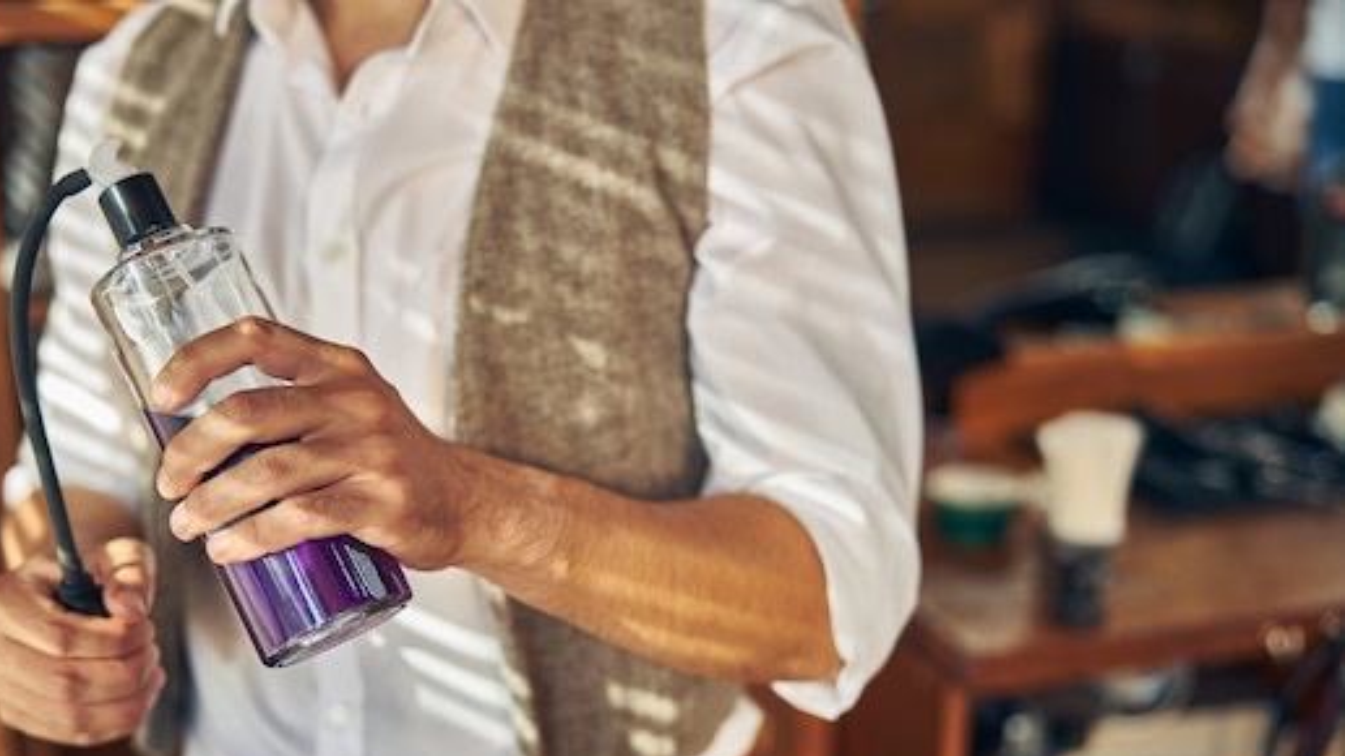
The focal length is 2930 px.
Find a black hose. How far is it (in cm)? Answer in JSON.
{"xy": [29, 400], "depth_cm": 115.8}
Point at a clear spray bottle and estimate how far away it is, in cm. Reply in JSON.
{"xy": [147, 337], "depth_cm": 108.3}
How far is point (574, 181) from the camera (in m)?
1.25
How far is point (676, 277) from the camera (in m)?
1.27
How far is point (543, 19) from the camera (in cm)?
126.3
